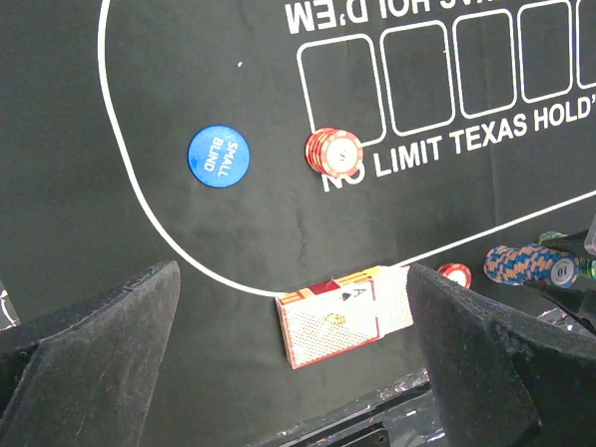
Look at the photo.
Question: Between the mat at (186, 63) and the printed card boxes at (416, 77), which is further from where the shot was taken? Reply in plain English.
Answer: The printed card boxes is farther.

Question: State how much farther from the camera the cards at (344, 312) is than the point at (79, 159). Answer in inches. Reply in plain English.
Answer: 3.0 inches more distance.

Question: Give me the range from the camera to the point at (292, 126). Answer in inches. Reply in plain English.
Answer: 13.0 inches or so.

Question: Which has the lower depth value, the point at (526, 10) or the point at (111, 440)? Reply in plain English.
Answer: The point at (111, 440) is nearer the lens.

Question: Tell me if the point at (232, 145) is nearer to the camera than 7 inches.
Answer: no

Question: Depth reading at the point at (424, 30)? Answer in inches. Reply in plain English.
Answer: Around 13.9 inches.

